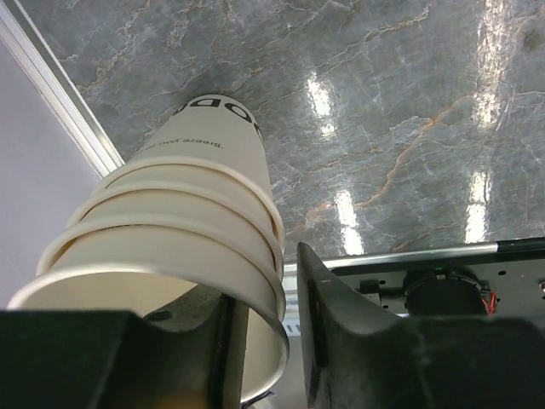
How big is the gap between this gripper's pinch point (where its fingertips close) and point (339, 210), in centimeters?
13.9

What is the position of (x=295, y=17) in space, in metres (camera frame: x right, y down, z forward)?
(0.011, -0.107, 0.188)

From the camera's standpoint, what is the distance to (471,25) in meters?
0.180

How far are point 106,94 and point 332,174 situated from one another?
173mm

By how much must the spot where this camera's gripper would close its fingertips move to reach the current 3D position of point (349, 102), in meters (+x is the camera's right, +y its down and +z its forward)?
(0.049, -0.086, 0.067)

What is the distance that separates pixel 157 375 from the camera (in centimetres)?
4.5

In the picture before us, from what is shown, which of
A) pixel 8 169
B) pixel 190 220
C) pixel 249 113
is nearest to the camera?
pixel 190 220

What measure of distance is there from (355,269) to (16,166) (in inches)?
11.63

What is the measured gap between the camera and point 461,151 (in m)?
0.229

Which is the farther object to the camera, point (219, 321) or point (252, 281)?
point (252, 281)

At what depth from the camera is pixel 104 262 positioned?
3.20 inches

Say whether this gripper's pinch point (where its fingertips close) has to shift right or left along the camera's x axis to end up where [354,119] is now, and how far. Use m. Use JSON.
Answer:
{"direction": "right", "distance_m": 0.054}

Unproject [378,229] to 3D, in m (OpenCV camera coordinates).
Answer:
(0.086, 0.020, 0.285)

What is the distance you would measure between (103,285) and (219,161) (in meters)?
0.064

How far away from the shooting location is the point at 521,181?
239 mm

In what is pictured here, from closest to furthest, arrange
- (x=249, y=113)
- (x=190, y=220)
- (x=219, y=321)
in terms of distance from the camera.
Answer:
(x=219, y=321), (x=190, y=220), (x=249, y=113)

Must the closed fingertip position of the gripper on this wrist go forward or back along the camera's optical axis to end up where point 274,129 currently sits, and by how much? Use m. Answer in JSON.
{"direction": "forward", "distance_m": 0.087}

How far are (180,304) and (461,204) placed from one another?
245 millimetres

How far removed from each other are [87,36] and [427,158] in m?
0.241

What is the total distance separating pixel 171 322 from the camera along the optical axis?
0.065 metres

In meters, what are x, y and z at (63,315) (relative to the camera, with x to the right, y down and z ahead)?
(-0.022, 0.011, 0.034)

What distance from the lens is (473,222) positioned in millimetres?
269

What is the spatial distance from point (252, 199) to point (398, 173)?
0.157 meters

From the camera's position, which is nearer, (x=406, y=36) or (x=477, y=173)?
(x=406, y=36)

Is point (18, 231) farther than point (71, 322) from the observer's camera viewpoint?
Yes

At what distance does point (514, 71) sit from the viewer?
0.631 ft

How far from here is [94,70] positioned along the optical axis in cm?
22.3
